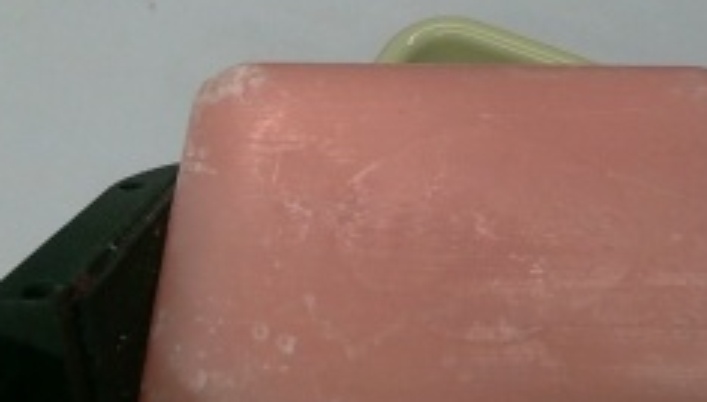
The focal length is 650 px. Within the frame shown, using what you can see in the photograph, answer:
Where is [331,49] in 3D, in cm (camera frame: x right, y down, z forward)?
(-0.7, -5.4, 23.0)

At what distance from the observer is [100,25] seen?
25.3cm

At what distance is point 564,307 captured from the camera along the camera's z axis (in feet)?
0.226

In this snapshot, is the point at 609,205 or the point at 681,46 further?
the point at 681,46

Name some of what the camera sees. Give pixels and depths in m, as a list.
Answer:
- pink soap [492,274]: 0.071 m

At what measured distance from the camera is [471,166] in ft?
0.254

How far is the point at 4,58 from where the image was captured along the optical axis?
0.825 feet

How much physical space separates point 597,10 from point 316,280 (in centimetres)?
18.7

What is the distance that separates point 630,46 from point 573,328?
0.171m

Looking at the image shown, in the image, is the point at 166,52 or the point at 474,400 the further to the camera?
the point at 166,52

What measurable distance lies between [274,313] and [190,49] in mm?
188

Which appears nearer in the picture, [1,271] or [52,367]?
[52,367]

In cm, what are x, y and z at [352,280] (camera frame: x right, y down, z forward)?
(0.0, 0.9, 7.3)

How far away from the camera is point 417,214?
7.5 centimetres

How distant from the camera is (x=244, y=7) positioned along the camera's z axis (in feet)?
0.807

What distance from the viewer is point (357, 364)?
0.225 feet

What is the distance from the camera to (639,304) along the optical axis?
68 millimetres

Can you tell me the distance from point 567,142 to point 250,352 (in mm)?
44
